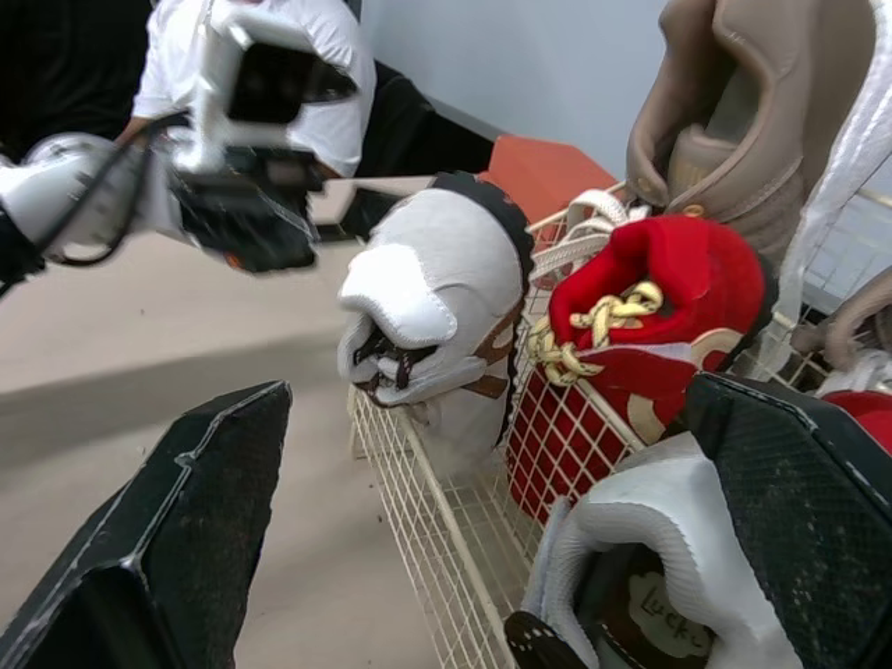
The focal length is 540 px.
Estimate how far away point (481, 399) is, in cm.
25.3
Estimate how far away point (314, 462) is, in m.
0.334
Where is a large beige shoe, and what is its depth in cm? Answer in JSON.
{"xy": [760, 77], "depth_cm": 21.3}
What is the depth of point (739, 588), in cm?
9.9
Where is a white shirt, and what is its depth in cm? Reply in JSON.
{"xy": [181, 21], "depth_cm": 89.7}
